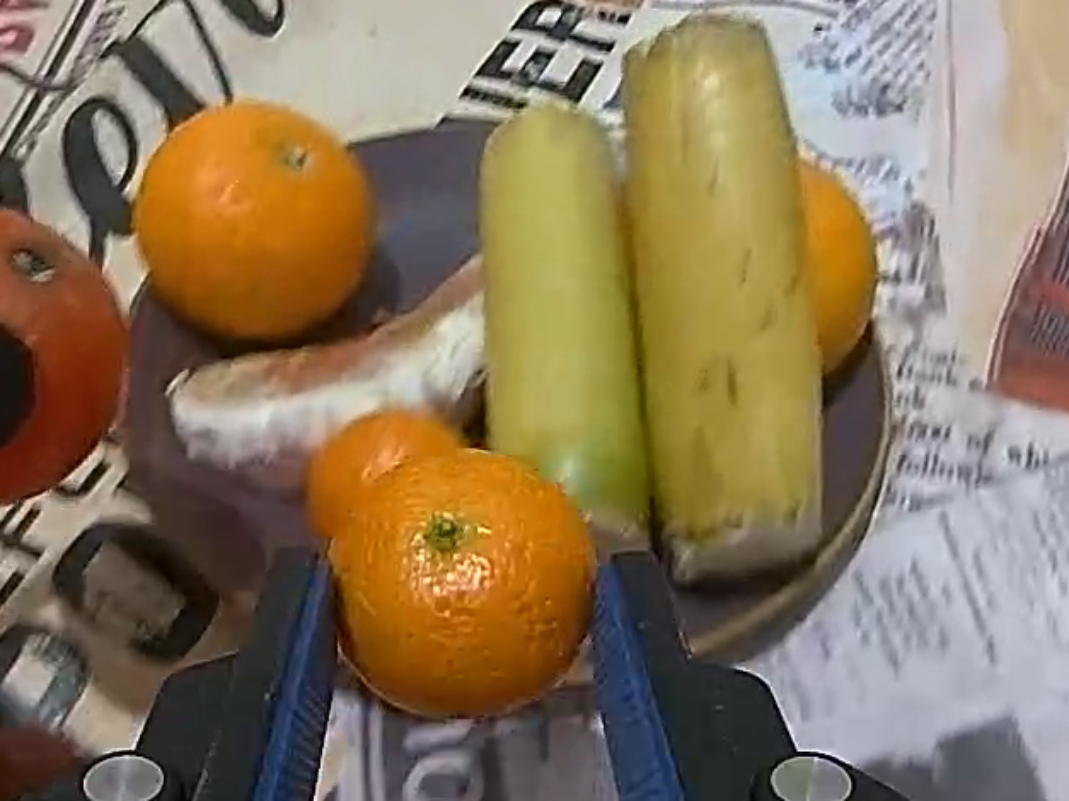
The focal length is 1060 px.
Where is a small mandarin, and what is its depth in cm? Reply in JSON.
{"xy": [466, 583], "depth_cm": 11.2}
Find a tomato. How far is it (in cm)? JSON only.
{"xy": [74, 360], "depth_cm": 15.3}
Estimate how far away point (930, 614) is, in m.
0.214
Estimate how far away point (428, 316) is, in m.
0.266
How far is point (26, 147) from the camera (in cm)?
33.8
